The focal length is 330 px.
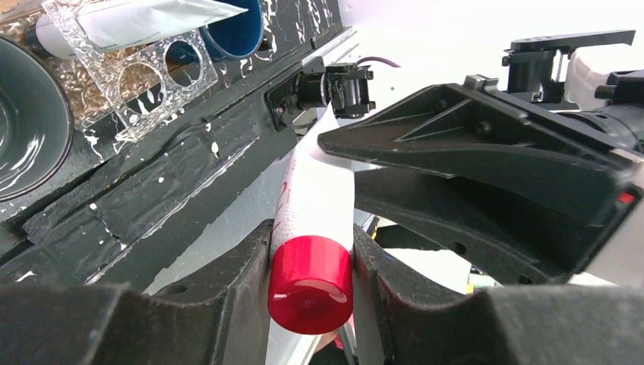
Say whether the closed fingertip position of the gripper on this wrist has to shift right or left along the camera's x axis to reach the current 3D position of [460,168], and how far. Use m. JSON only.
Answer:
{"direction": "right", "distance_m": 0.064}

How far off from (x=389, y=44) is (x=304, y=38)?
251mm

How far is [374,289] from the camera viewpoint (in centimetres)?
7.9

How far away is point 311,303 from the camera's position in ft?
0.346

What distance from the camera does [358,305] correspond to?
0.100 m

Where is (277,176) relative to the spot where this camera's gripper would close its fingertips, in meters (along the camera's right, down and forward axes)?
(-0.065, -0.035, 0.428)

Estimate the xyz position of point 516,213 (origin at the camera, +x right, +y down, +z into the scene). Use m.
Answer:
(0.096, 0.013, 0.156)

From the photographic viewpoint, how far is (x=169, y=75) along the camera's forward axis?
0.262 meters

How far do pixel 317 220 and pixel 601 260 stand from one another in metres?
0.117

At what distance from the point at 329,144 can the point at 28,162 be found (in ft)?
0.620

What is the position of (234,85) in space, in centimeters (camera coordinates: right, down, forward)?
(-11.8, -14.4, 47.1)

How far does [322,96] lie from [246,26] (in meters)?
0.228

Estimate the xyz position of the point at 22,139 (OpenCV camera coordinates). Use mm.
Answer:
(-198, -31, 219)

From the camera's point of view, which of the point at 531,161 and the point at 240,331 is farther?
the point at 531,161

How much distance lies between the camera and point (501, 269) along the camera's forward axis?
15.9 cm

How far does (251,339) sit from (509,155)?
115 mm

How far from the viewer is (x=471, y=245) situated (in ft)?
0.532

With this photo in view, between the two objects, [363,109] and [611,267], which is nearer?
[611,267]

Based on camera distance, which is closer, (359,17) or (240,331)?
(240,331)

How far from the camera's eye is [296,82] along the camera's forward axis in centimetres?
58.2

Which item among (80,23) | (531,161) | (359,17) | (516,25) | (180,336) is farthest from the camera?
(359,17)

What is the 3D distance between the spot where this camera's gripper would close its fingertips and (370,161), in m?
0.040

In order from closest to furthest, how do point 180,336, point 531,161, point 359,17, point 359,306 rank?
point 180,336, point 359,306, point 531,161, point 359,17

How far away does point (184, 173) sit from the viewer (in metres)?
0.411

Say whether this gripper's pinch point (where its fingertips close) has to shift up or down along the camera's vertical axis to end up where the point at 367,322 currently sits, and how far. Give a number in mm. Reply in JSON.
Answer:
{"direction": "down", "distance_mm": 18}

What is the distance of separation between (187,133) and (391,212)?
0.323m

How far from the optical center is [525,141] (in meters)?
0.138
